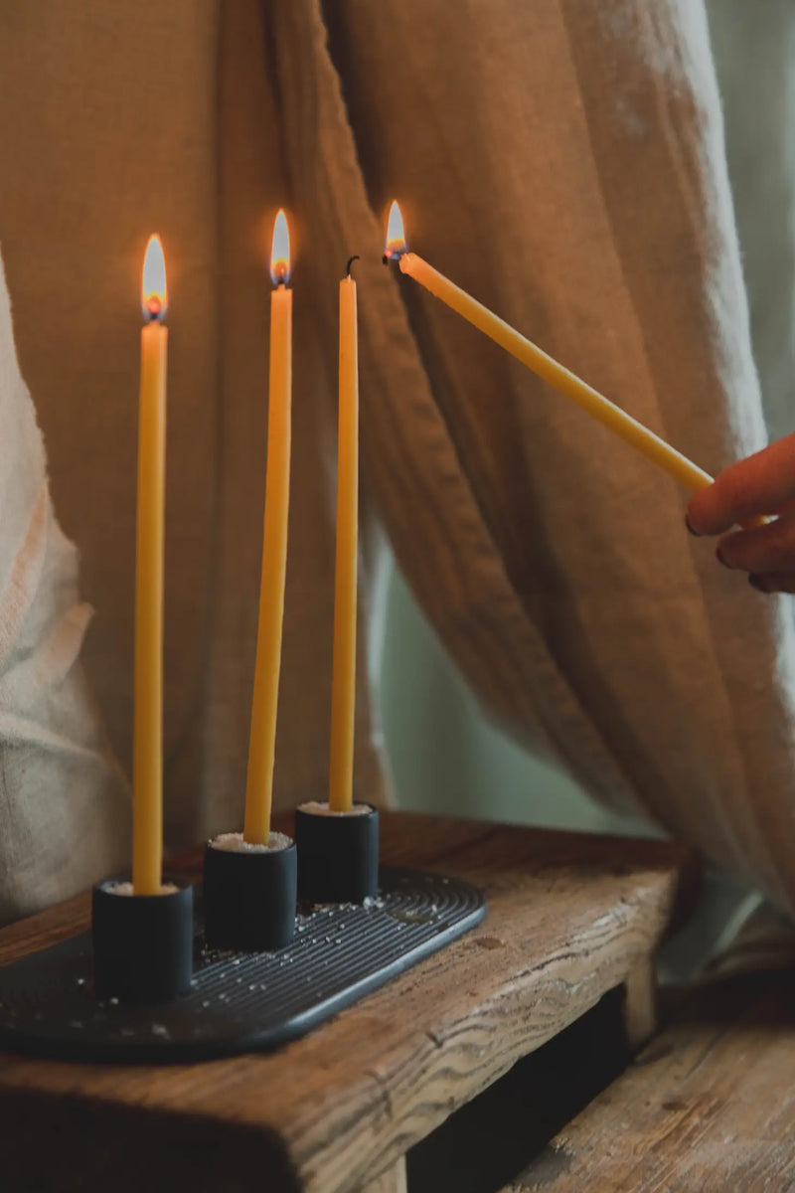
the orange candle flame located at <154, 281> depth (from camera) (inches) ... 23.3
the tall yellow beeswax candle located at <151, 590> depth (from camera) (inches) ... 23.1
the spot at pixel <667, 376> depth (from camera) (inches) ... 32.4
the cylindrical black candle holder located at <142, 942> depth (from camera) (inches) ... 23.7
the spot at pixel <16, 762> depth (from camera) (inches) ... 28.7
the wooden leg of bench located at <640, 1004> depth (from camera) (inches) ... 31.5
